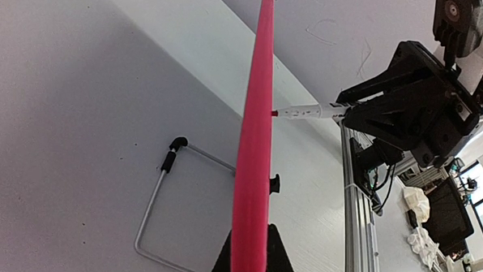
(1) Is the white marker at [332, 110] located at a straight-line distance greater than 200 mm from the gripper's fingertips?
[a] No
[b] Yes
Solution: a
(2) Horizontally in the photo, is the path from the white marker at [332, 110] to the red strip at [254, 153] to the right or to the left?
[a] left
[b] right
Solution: a
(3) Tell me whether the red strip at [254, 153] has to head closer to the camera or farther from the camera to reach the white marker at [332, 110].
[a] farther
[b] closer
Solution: a
